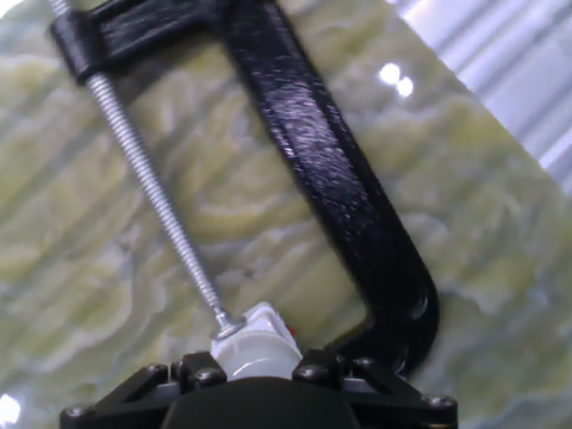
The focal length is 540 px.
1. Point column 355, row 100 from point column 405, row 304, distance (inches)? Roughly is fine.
5
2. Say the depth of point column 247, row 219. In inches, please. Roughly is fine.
14
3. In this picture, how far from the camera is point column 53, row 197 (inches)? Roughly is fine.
13
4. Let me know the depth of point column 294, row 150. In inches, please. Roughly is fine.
13
